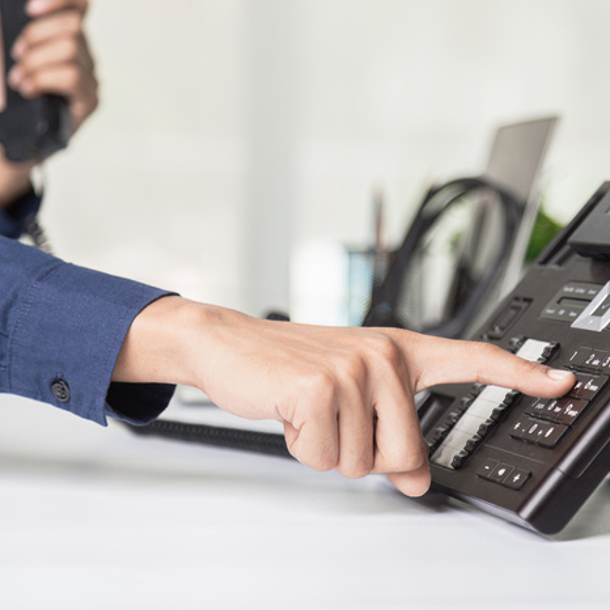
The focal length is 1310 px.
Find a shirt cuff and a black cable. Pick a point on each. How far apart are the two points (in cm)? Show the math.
Shirt cuff: at (81, 346), depth ≈ 59.8 cm
Black cable: at (217, 436), depth ≈ 69.9 cm
Gap across the image ≈ 7.0 cm
Depth gap = 69.9 - 59.8 = 10.1 cm
Total distance = √(gap across the image² + depth gap²) = √(7.0² + 10.1²) = 12.3 cm
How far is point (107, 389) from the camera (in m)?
0.597
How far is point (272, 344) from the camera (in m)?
0.558
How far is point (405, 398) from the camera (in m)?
0.549
